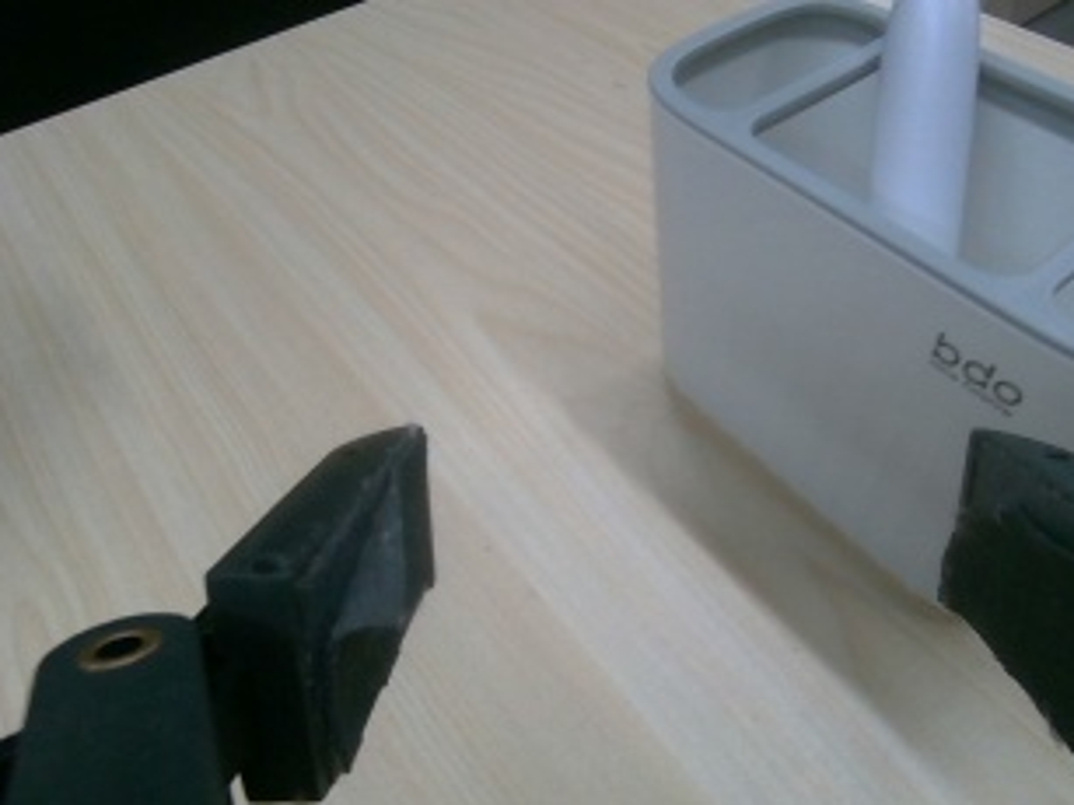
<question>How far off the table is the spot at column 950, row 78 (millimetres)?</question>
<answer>Around 115 millimeters.</answer>
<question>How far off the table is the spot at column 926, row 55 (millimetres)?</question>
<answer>Around 119 millimeters.</answer>
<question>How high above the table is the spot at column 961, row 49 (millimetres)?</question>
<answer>Around 120 millimeters.</answer>
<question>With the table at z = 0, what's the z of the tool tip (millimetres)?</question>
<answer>Around 121 millimeters.</answer>
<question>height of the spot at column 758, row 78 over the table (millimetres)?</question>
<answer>Around 98 millimeters.</answer>
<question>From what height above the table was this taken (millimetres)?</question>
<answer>Around 215 millimeters.</answer>
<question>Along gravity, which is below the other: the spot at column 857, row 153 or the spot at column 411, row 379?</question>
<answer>The spot at column 411, row 379.</answer>
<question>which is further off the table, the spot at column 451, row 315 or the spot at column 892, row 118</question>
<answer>The spot at column 892, row 118.</answer>
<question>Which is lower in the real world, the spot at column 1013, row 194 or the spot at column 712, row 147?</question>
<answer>The spot at column 1013, row 194.</answer>
